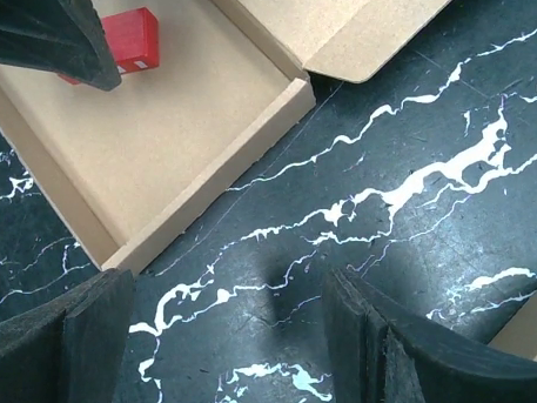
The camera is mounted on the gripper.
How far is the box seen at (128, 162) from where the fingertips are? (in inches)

roughly 5.2 inches

